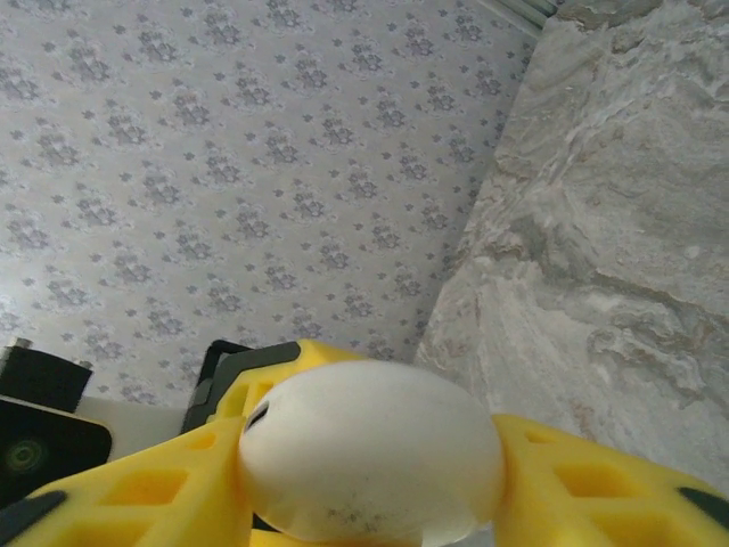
<question>Please report the distance between the lens and the point at (521, 122).
[a] 35.6 centimetres
[b] 62.7 centimetres</question>
<answer>b</answer>
<question>Please report the distance between the lens and the point at (125, 19).
[a] 56.2 centimetres
[b] 119.5 centimetres</question>
<answer>a</answer>
<question>Please report the distance between the lens and the point at (136, 484).
[a] 3.5 centimetres
[b] 1.7 centimetres
[c] 7.1 centimetres
[d] 14.5 centimetres</question>
<answer>c</answer>
<question>Please report the distance between the lens and the point at (188, 429).
[a] 15.2 centimetres
[b] 7.1 centimetres
[c] 10.4 centimetres</question>
<answer>a</answer>
<question>Please report the distance between the lens and the point at (334, 90).
[a] 92.8 centimetres
[b] 64.7 centimetres</question>
<answer>b</answer>
<question>Please report the distance between the lens and the point at (228, 19).
[a] 98.2 centimetres
[b] 59.5 centimetres</question>
<answer>b</answer>
